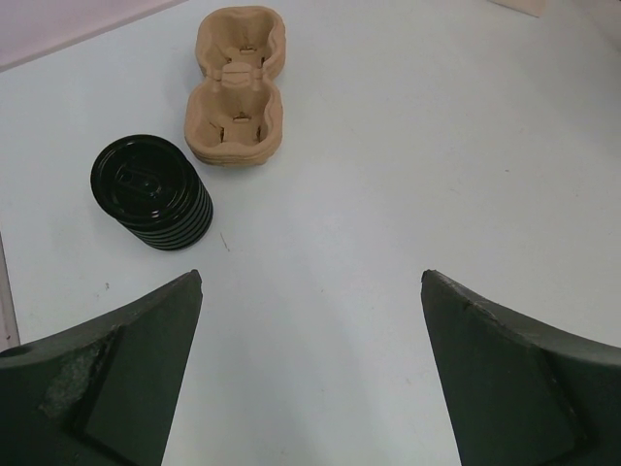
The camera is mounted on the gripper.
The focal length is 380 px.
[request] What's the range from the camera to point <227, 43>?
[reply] 0.491 m
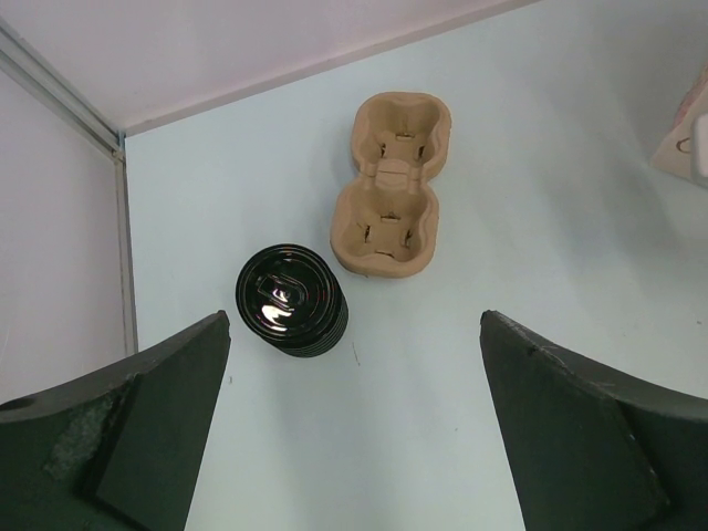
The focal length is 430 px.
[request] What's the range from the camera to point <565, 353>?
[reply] 0.104 m
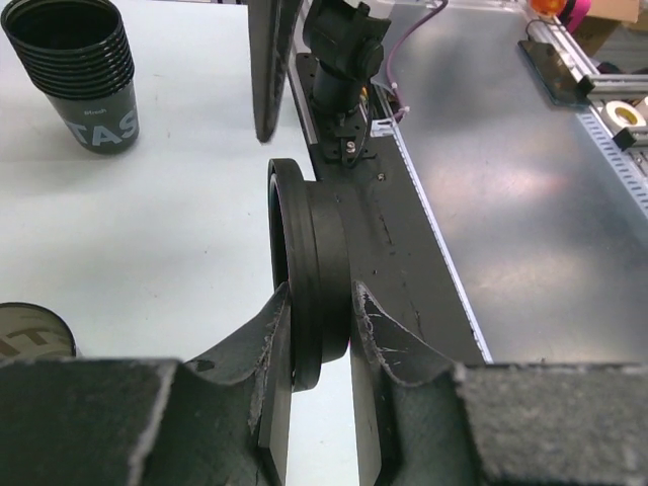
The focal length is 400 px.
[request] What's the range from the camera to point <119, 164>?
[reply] 0.435 m
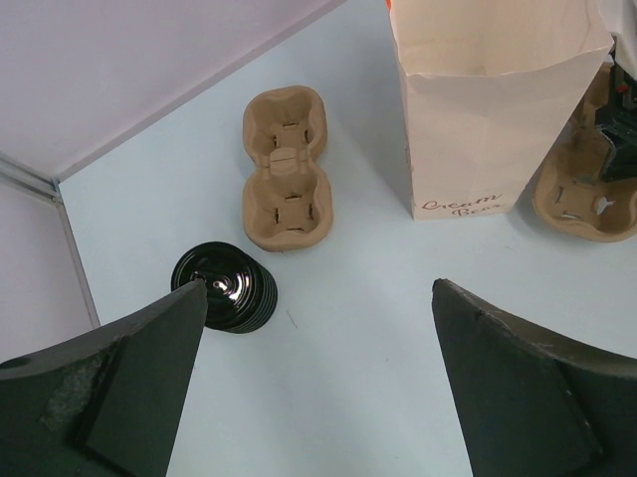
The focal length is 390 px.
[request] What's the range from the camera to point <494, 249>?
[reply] 0.448 m
